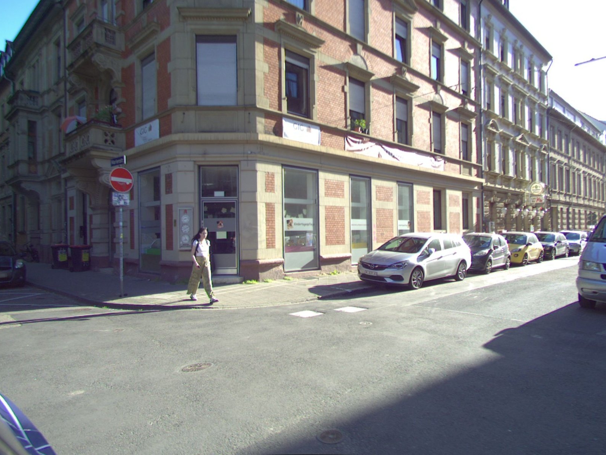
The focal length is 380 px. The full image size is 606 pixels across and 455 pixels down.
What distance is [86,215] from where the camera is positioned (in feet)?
55.9

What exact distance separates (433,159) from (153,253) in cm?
1323

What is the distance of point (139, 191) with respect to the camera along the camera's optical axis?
12.9 metres

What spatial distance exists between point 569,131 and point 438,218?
25.9 m

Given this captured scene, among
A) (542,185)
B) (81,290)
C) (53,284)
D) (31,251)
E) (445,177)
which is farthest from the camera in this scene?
(542,185)

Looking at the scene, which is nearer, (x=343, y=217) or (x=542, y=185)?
(x=343, y=217)

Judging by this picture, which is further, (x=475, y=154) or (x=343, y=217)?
(x=475, y=154)

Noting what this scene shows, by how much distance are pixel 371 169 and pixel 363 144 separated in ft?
3.44

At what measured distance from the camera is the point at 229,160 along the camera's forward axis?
443 inches

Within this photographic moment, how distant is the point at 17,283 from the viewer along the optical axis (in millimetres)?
12278

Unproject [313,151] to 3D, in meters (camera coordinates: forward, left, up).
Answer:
(12.80, -0.36, 2.48)

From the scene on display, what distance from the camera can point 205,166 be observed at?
12.0m

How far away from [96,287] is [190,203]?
347 cm

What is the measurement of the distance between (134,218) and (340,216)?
7.17 m

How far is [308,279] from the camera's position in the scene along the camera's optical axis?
1137 centimetres

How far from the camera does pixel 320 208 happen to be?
42.6ft

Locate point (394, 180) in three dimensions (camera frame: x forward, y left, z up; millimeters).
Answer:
(15978, -3911, 1931)

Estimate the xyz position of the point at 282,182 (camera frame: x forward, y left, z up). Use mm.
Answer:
(11898, 643, 1384)

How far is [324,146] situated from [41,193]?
1672cm

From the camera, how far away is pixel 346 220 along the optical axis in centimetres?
1385

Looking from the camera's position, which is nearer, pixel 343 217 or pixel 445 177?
pixel 343 217

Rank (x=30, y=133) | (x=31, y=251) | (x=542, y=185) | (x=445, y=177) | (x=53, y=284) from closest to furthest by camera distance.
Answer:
(x=53, y=284) < (x=445, y=177) < (x=31, y=251) < (x=30, y=133) < (x=542, y=185)

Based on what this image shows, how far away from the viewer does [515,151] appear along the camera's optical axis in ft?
86.2
